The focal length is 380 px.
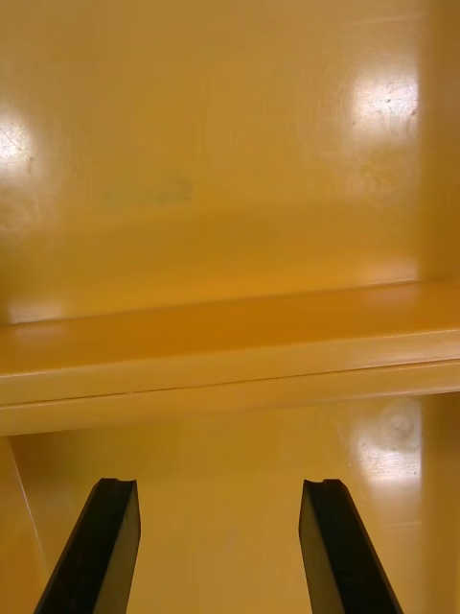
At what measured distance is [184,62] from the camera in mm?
190

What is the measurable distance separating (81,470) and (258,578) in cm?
15.7

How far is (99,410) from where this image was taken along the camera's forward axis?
170 millimetres

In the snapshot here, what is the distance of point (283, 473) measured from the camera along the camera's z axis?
10.12 inches

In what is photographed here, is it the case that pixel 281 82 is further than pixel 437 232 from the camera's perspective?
No

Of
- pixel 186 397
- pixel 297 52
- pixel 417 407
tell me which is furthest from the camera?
pixel 417 407

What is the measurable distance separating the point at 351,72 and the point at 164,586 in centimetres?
36.3

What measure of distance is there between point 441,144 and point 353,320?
4.37 inches

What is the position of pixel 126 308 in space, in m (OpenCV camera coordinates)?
(-0.056, 0.001, 0.226)

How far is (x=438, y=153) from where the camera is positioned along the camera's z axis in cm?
20.3

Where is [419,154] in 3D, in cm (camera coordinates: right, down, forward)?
(10.7, -8.2, 20.3)

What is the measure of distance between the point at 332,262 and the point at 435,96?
0.100 metres

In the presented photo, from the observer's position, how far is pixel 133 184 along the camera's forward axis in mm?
207

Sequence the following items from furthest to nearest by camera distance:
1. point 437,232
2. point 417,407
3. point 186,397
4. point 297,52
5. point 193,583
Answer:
point 193,583 → point 417,407 → point 437,232 → point 297,52 → point 186,397

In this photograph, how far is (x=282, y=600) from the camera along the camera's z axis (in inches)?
11.36

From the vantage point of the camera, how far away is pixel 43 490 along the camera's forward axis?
0.259m

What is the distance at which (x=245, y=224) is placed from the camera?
0.213m

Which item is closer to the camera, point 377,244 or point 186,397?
point 186,397

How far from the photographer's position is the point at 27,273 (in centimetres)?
22.0

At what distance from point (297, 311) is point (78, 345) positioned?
4.47 inches

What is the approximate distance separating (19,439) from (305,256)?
219mm

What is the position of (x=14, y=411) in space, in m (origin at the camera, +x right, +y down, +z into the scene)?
(-0.094, 0.047, 0.170)

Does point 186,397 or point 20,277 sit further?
point 20,277
